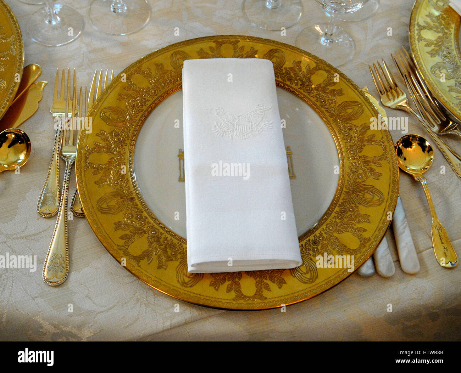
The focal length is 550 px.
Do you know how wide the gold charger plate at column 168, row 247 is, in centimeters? 29.9 cm.
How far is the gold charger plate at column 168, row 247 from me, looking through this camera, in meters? 0.481 m.
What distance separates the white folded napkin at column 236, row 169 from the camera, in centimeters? 49.0 cm.
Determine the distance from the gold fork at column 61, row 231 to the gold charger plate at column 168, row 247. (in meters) 0.103 m.
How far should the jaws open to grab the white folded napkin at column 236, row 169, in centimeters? 9.0 cm.
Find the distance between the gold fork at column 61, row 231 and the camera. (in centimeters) 50.1 cm.
